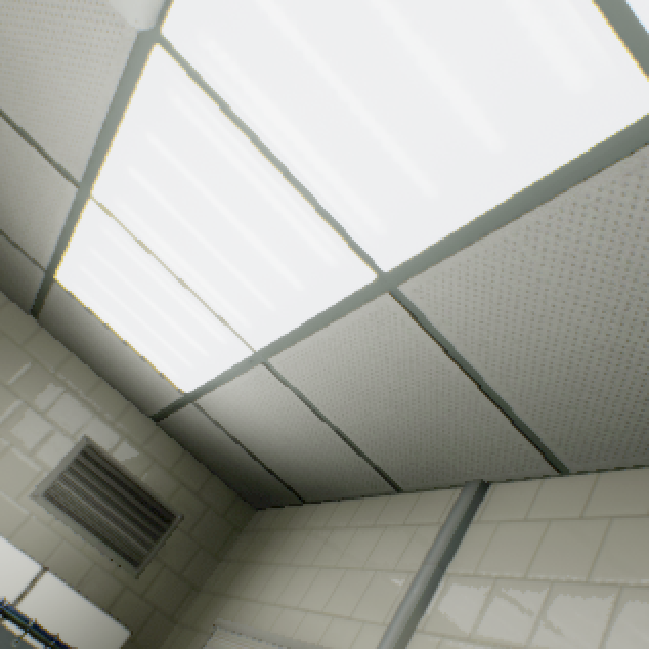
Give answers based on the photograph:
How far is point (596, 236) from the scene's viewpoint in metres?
1.63

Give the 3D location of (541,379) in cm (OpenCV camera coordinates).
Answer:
(69, 19, 208)

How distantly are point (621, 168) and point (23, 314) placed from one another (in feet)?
12.5

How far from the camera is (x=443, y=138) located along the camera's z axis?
1690 mm

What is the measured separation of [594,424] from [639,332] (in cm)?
45

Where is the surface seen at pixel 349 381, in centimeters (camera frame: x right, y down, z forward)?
(10, 25, 271)

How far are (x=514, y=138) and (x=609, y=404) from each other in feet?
2.93

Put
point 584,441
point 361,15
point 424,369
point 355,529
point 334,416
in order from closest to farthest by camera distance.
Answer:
point 361,15 → point 584,441 → point 424,369 → point 334,416 → point 355,529

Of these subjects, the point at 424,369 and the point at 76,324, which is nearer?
the point at 424,369

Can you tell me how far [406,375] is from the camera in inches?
96.9

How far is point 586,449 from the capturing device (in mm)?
2186

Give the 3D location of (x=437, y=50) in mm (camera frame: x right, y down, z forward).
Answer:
(250, -595, 1548)

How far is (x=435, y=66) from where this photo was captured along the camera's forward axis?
158 cm

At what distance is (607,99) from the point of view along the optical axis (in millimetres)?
1415

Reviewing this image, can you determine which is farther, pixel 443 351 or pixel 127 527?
pixel 127 527

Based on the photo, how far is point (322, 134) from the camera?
6.21 feet

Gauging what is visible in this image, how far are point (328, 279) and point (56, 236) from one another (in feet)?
5.33

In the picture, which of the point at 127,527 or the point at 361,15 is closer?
the point at 361,15

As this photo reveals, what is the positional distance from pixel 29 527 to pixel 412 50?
3.58 m

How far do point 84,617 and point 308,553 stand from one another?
1.25m

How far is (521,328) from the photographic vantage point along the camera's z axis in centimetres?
198

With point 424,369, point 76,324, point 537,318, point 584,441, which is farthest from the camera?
point 76,324

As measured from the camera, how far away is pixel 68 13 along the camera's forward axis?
83.6 inches
